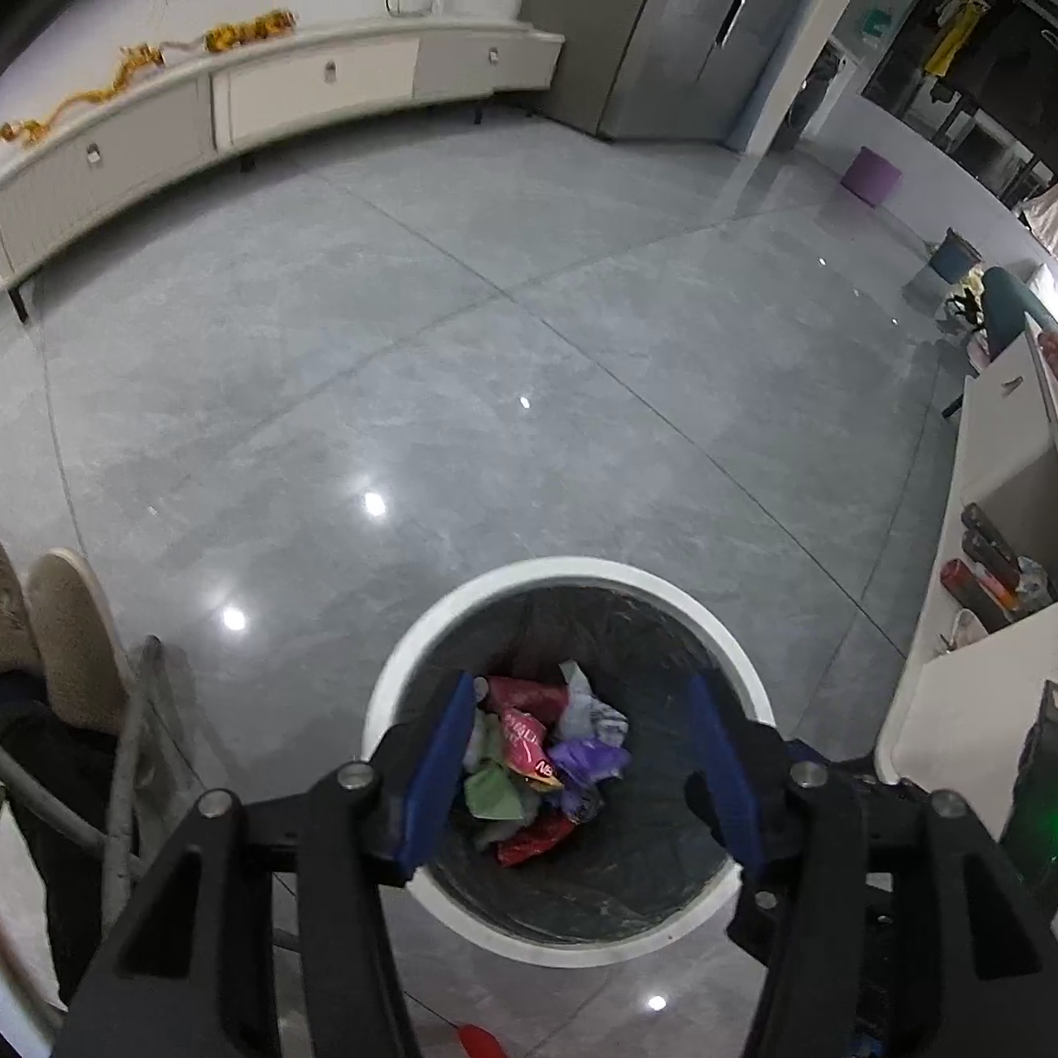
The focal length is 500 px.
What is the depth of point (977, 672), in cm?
39.9
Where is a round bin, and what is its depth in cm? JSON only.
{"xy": [640, 876], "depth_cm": 29.2}
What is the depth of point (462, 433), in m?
0.642
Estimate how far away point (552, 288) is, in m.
0.832
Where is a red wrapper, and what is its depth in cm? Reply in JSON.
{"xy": [537, 699], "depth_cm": 40.0}
